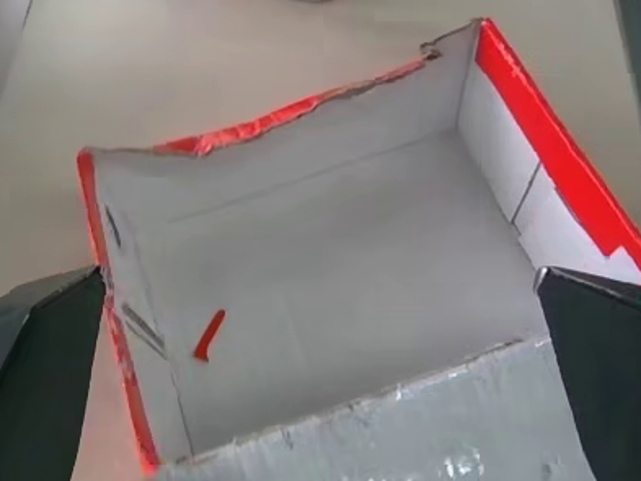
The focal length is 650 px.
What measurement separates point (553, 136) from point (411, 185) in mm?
80

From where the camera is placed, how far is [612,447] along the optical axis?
0.087 meters

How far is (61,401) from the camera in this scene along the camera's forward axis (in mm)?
81

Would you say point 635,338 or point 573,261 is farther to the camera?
point 573,261

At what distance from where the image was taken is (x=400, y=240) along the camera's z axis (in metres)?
0.311

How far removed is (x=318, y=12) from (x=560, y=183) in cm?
18.8

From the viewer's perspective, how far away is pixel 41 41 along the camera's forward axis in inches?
14.73

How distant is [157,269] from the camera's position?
11.81 inches

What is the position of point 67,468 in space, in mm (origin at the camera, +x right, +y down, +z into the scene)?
(-34, 31, 83)

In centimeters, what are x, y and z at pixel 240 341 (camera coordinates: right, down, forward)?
(-3.6, 4.6, 28.8)

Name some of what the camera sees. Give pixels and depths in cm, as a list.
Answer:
- shoebox [557,160]: 26.2 cm

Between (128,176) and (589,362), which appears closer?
(589,362)

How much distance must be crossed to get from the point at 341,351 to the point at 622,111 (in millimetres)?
193

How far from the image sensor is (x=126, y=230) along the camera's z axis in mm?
293

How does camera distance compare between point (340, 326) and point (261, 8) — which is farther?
point (261, 8)

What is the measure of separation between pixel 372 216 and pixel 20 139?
0.197 meters

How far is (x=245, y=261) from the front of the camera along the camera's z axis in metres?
0.303

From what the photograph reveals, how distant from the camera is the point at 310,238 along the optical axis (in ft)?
1.017
